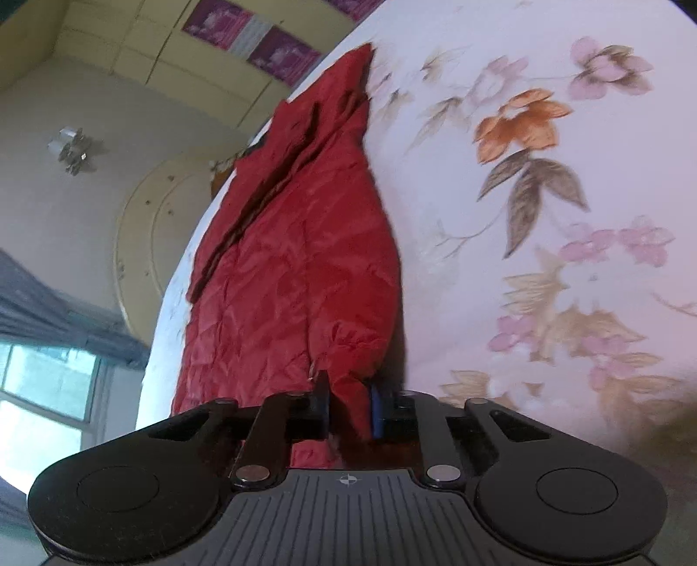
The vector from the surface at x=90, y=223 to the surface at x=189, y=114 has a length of one hundred thirty-three centimetres.
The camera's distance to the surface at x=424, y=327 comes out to nineteen centimetres.
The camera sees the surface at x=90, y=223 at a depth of one hundred thirty-one centimetres.
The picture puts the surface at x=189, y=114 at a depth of two hundred six centimetres.
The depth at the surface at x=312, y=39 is one hundred eighty-two centimetres.
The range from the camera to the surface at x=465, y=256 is eighteen centimetres.
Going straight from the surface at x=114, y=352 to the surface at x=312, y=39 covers two hundred thirty-nine centimetres.
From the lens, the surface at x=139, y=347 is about one hundred twenty-four centimetres away.
